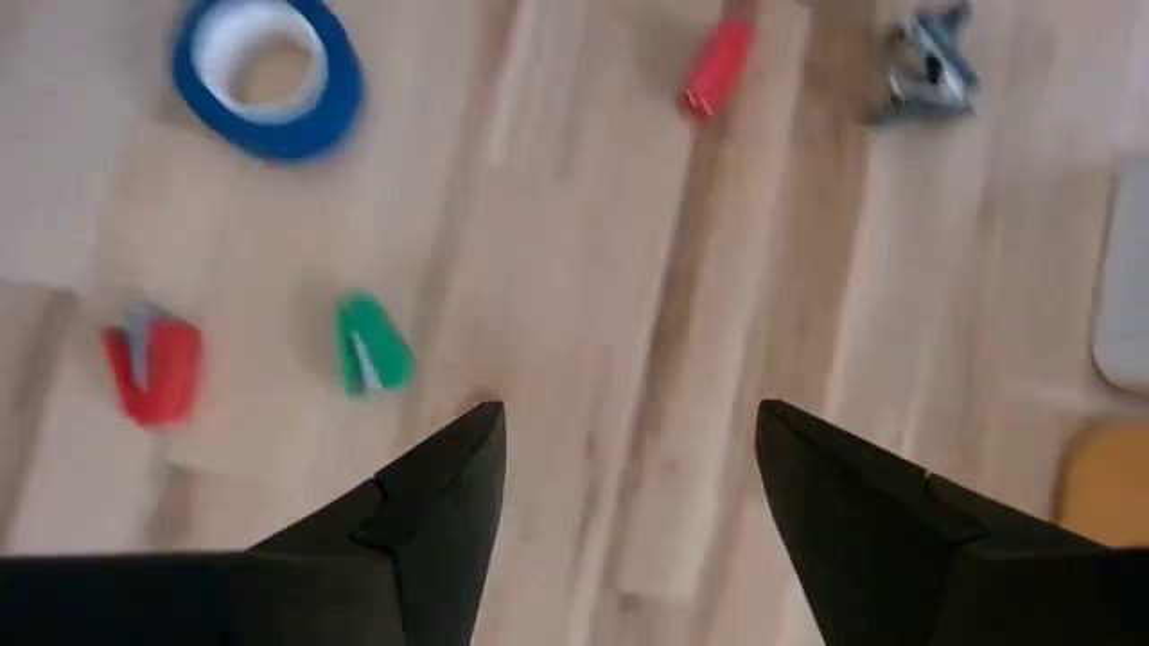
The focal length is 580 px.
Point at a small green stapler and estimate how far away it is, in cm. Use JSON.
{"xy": [374, 345], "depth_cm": 22.1}
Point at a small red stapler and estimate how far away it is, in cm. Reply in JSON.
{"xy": [155, 370], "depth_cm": 21.0}
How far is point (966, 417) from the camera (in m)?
0.28
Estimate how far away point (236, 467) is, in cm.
22.8
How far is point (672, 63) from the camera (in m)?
0.26
